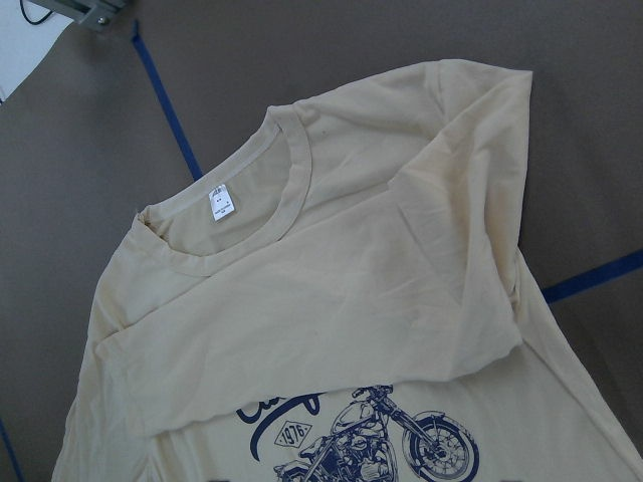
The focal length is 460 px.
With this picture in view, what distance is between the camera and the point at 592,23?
275 mm

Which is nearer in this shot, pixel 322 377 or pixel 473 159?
pixel 473 159

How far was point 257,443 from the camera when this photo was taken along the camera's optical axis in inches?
15.39

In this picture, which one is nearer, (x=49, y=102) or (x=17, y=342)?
(x=49, y=102)

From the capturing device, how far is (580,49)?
27.9 cm

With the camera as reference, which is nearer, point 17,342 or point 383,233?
point 383,233

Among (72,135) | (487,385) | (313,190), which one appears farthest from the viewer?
(72,135)

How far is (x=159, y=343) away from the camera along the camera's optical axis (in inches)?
16.69

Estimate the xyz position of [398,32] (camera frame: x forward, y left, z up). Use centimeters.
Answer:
(32.3, -5.3, 14.4)

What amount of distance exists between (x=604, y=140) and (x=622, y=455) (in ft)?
0.627

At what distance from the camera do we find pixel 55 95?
468mm

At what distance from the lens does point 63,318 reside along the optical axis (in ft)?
1.587

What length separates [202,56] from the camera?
39.2cm

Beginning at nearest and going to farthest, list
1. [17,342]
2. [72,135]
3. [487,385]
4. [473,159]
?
[473,159]
[487,385]
[72,135]
[17,342]

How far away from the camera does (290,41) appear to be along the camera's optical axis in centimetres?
35.7

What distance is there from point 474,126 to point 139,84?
30.1 centimetres

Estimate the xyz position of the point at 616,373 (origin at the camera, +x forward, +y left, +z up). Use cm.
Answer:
(28.0, -17.8, -8.1)

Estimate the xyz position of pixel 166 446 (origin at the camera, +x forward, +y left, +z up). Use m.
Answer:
(0.432, 0.145, -0.193)

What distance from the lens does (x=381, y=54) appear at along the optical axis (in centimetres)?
32.9

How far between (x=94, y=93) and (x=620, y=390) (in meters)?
0.490

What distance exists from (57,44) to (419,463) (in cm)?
50.5

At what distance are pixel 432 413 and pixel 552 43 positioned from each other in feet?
0.836

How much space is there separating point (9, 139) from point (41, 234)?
0.113 meters
